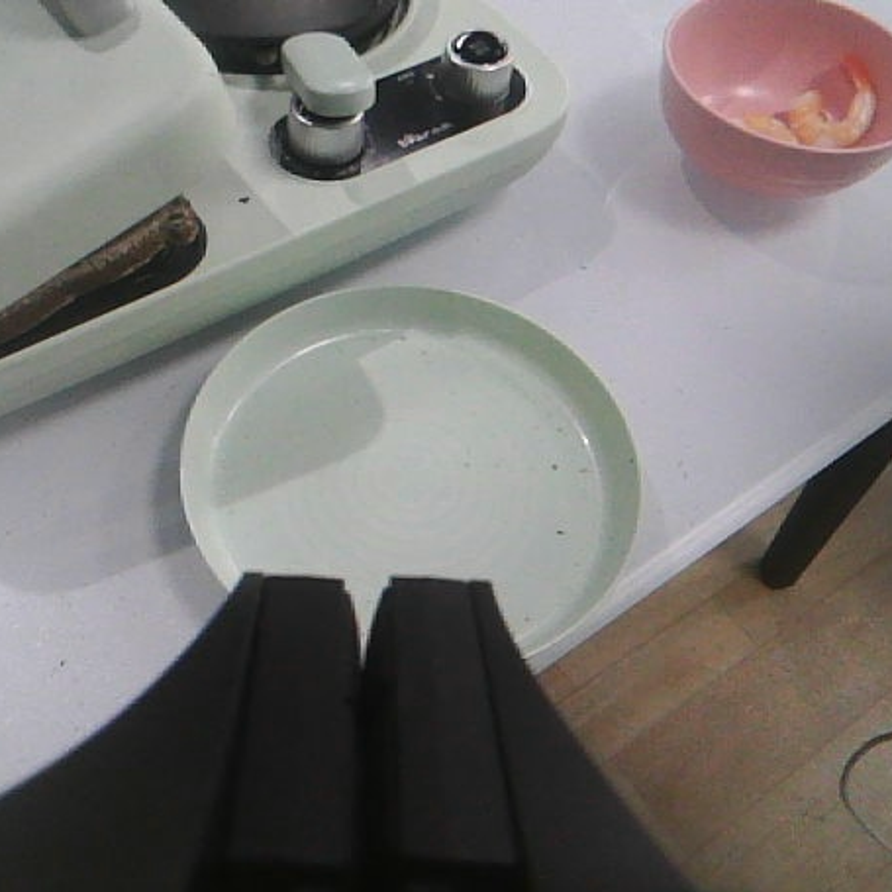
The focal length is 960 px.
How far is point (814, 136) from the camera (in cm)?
52.3
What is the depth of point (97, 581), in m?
0.369
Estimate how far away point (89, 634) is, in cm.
35.7
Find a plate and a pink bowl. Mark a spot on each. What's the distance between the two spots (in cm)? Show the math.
Plate: at (387, 432), depth ≈ 41.0 cm
Pink bowl: at (740, 57), depth ≈ 53.7 cm
Gap across the image ≈ 28.6 cm
Depth gap = 53.7 − 41.0 = 12.7 cm
Straight-line distance = √(gap across the image² + depth gap²) = √(28.6² + 12.7²) = 31.3 cm
